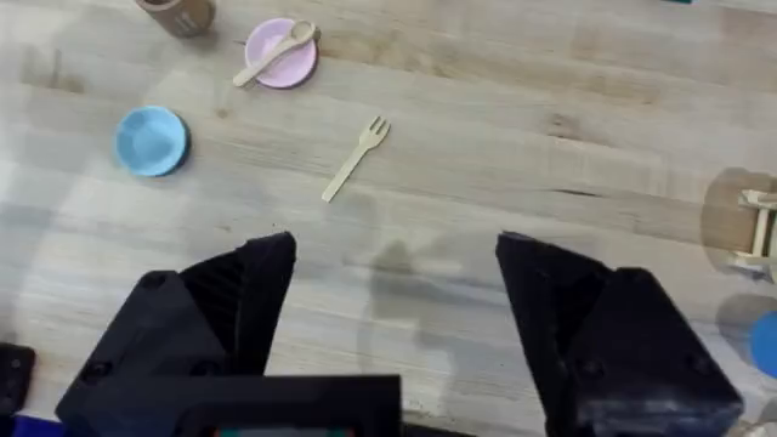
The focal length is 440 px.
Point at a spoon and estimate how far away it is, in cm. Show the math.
Location: (300, 34)
Endpoints: (240, 86), (311, 23)
Apparent span = sqrt((311 - 240)^2 + (86 - 23)^2) = 95 px
Real span ≈ 10.6 cm
Distance from the camera = focal length * real span / apparent span = 440 * 10.6 / 95 = 49.1 cm
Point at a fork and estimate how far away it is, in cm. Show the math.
Location: (373, 134)
Endpoints: (323, 192), (386, 120)
Apparent span = sqrt((386 - 323)^2 + (192 - 120)^2) = 96 px
Real span ≈ 10.6 cm
Distance from the camera = focal length * real span / apparent span = 440 * 10.6 / 96 = 48.6 cm
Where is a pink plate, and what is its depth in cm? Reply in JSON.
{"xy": [289, 71], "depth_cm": 49.7}
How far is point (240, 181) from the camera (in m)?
0.495
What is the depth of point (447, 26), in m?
0.503
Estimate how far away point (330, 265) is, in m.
0.486
